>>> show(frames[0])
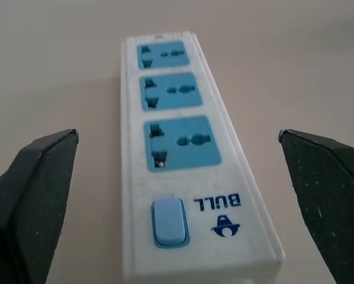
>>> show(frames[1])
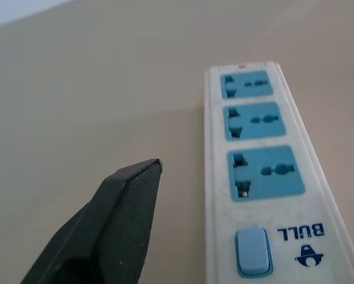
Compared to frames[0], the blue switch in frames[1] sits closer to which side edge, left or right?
right

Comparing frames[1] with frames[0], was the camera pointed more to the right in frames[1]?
no

